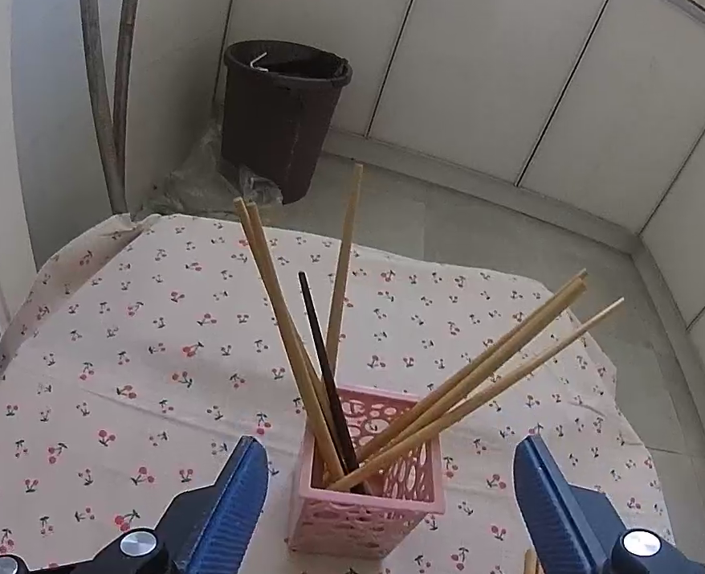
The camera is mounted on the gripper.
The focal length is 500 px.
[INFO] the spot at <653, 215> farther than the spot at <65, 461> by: 892 mm
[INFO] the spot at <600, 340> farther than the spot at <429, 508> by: 741 mm
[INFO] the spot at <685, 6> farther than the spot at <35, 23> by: 412 mm
